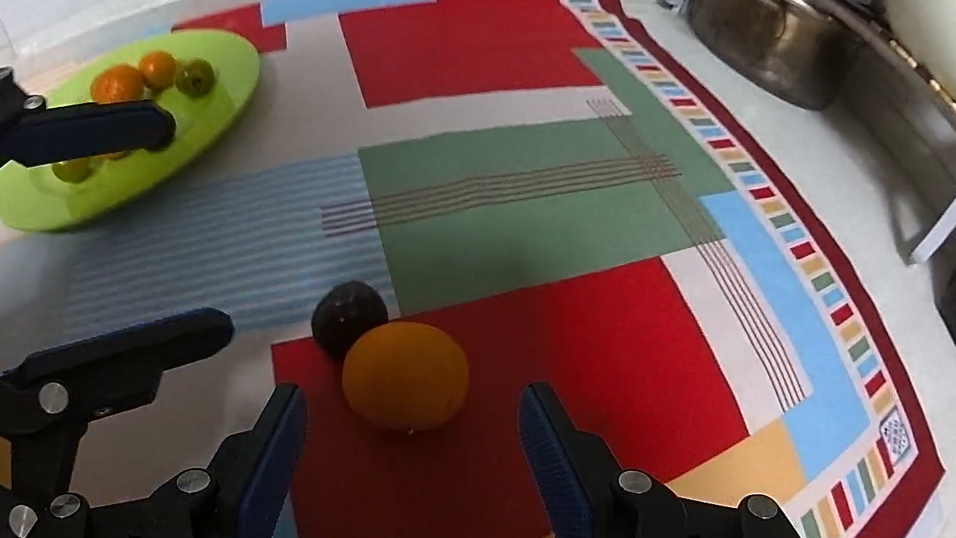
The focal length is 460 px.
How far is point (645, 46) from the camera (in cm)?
34.9
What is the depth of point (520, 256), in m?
0.207
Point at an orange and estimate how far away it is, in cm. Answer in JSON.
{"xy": [404, 372], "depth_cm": 13.8}
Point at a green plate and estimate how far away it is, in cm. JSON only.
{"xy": [31, 199], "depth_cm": 21.9}
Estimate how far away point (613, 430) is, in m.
0.159
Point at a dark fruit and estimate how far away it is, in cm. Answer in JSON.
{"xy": [350, 311], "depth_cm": 16.2}
